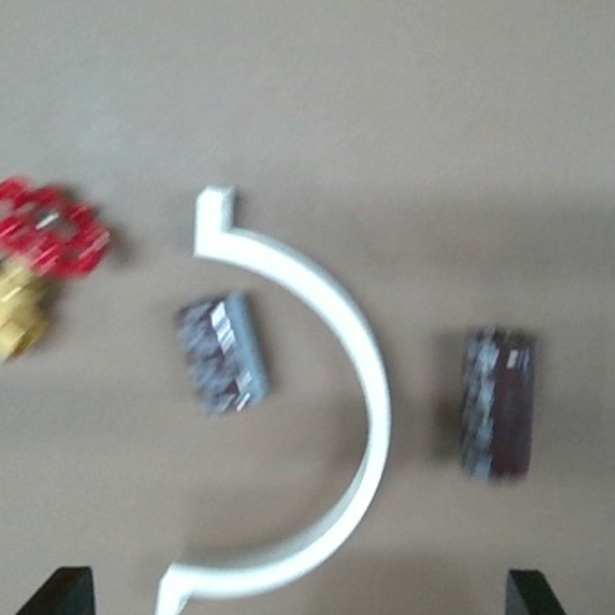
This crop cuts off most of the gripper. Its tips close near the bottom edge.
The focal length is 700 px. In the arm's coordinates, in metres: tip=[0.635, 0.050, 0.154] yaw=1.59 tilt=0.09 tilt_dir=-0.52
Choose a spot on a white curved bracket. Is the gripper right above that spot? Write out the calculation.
White curved bracket: at (256, 570)
Spot straight below the gripper: (337, 422)
Gap right in the picture ≈ -0.038 m
Gap up in the picture ≈ -0.066 m
Picture right, in the arm's axes = (cos(yaw), sin(yaw)) = (cos(1.59), sin(1.59)) = (-0.019, 1.000)
Picture up, in the arm's axes = (-sin(yaw), cos(yaw)) = (-1.000, -0.019)
Move = gap right × picture right + gap up × picture up = -0.038 × (-0.019, 1.000) + (-0.066) × (-1.000, -0.019) = (0.067, -0.037) m
Goal = tip + move = (0.635, 0.050) + (0.067, -0.037) = (0.702, 0.013) m
Distance to move = √(0.067² + (-0.037)²) = 0.077 m
Lined up (within 0.02 m)? 0.077 ≥ 0.02, so no
